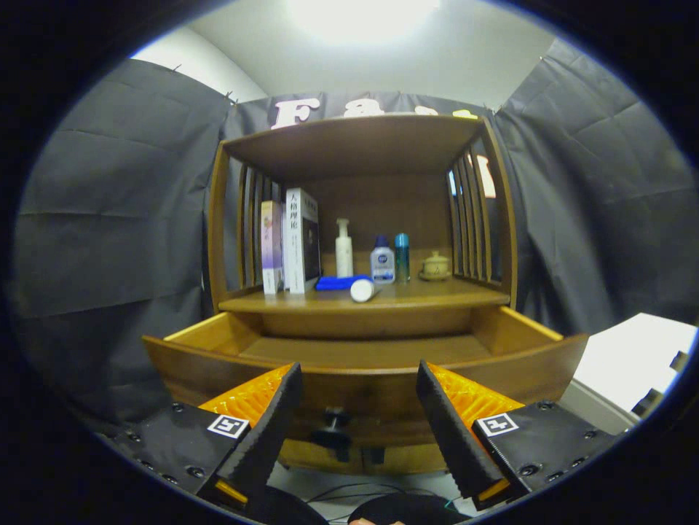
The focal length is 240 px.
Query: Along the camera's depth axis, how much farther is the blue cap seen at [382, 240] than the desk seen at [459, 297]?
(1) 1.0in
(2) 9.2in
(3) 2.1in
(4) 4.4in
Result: 2
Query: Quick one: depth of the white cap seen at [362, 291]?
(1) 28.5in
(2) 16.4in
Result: 2
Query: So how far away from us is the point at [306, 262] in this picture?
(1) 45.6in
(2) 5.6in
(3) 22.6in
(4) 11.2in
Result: 3
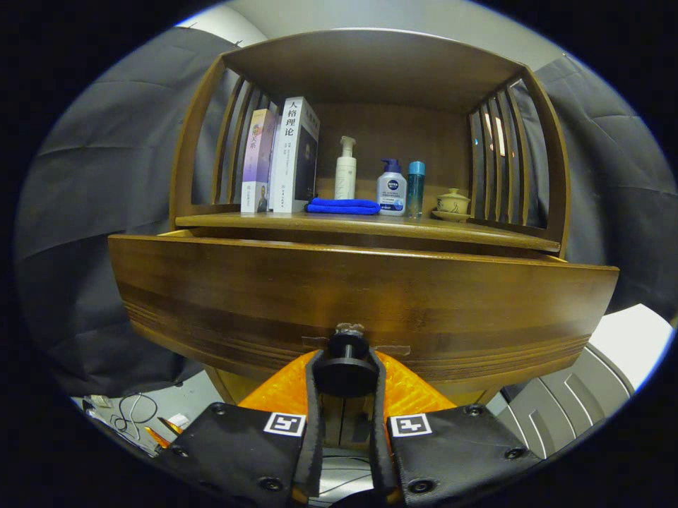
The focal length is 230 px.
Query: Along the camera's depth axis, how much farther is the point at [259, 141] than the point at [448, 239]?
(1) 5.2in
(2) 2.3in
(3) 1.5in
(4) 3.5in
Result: 1
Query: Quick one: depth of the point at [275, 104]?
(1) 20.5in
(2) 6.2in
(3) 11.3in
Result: 1
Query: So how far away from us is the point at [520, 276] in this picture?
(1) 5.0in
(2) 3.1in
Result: 1
